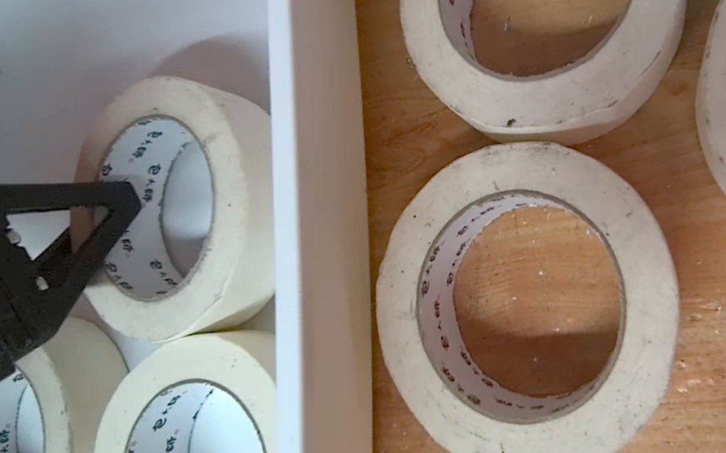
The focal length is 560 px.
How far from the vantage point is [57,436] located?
309 mm

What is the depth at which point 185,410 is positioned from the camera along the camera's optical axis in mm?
306

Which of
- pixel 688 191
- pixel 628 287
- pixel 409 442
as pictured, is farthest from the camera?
pixel 409 442

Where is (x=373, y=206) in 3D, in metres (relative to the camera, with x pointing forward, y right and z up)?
(0.278, 0.008, 0.010)

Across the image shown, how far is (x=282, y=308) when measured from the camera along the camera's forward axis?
18.3 cm

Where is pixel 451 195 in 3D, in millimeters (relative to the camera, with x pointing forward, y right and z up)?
(221, 37, 12)

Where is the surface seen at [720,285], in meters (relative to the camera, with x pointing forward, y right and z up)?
(0.197, 0.142, -0.022)

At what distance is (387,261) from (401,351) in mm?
34

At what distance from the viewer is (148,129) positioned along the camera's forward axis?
30.2cm

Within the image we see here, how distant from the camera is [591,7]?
230 mm

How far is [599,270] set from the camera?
22.2cm

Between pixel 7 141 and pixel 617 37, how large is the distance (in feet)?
1.260

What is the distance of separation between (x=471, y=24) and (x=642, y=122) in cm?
9.2

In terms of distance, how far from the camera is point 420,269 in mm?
225

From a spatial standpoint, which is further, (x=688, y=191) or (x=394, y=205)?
(x=394, y=205)

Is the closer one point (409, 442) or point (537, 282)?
point (537, 282)

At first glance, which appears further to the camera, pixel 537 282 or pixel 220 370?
pixel 220 370

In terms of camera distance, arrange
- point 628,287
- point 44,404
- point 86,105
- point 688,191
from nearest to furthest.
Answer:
1. point 628,287
2. point 688,191
3. point 44,404
4. point 86,105

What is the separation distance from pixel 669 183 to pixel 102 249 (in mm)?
261

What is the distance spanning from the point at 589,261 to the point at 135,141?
0.749ft

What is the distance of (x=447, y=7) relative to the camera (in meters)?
0.233

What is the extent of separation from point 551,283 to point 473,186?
56 millimetres

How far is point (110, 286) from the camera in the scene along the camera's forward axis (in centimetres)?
30.0
